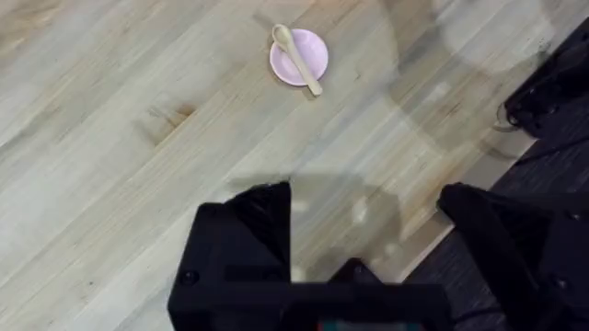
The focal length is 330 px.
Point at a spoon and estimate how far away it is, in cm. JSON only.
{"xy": [282, 38], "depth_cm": 45.3}
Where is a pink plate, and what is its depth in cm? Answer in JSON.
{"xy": [309, 44], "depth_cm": 45.9}
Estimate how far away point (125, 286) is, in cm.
42.7
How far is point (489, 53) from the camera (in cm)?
47.9
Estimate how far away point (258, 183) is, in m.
0.447
